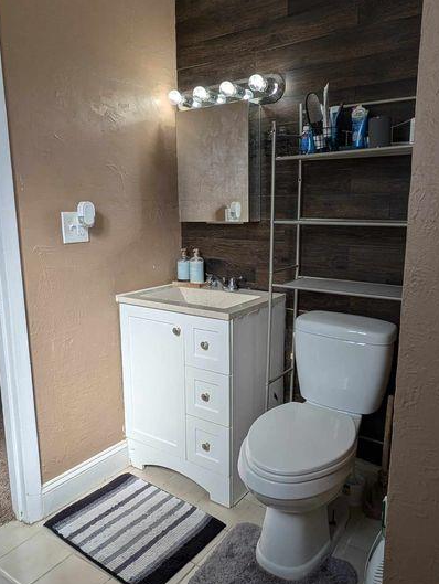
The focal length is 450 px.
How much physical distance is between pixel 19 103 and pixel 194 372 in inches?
50.0

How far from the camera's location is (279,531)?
160 cm

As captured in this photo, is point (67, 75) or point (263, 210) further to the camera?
point (263, 210)

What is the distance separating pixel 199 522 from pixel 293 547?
454 mm

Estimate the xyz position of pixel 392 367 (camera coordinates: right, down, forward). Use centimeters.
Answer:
(73, 32, 189)

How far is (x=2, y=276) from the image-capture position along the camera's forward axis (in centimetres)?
171

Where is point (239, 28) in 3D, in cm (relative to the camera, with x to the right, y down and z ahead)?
(10, -128, 220)

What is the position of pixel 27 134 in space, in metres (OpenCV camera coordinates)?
(-0.74, -0.61, 1.75)

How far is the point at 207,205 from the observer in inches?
91.9

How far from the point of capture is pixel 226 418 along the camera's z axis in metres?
1.91

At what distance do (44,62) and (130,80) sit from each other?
46 centimetres

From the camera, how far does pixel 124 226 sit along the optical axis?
7.21 ft

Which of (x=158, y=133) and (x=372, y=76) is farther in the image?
(x=158, y=133)

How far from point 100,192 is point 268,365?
1.10 meters

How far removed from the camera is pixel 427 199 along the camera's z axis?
810 millimetres

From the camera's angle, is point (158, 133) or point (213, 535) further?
point (158, 133)

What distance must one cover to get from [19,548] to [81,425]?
1.71ft

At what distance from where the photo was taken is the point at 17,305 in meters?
1.76

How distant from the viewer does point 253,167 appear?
2219mm

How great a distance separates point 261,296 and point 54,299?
36.7 inches

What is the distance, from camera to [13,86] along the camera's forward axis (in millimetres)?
1687
